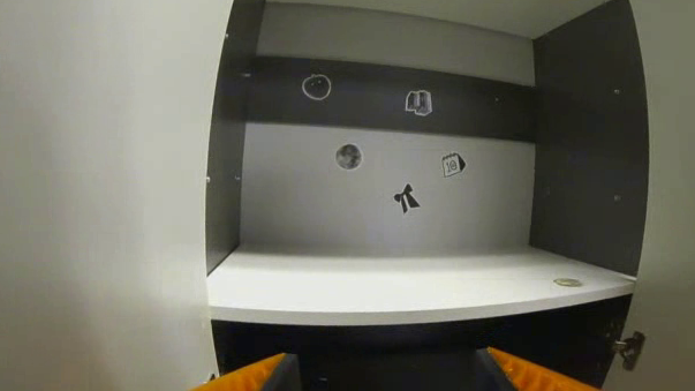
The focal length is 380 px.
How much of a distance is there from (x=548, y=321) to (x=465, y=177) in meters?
0.307

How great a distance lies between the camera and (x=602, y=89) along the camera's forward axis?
1.332ft

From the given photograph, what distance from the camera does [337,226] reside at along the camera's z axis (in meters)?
0.565

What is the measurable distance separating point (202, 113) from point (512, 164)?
50.8cm

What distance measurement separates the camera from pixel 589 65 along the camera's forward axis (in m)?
0.429

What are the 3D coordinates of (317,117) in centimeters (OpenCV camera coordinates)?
(-4.7, -13.5, 55.0)

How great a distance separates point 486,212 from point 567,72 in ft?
0.990

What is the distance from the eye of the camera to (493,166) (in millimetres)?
578

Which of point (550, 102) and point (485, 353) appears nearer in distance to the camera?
point (485, 353)

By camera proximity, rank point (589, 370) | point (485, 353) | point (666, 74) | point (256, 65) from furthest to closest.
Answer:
point (256, 65) → point (589, 370) → point (666, 74) → point (485, 353)

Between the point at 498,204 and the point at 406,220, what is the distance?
164 mm

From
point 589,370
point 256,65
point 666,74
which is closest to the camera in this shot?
point 666,74

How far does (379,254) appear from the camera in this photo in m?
0.523

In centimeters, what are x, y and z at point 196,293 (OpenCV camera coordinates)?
(-11.5, 8.3, 25.3)

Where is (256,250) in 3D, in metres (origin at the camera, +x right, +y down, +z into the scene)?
(-0.128, 0.088, 0.501)

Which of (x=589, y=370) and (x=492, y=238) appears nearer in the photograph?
(x=589, y=370)

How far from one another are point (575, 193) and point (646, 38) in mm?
278

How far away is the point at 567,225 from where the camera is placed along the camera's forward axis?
1.598ft

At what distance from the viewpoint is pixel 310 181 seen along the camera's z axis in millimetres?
557

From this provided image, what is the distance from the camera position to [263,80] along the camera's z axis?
1.769ft

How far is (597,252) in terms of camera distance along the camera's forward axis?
0.414m

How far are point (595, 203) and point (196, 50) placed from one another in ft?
1.666

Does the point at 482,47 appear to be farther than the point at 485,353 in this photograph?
Yes
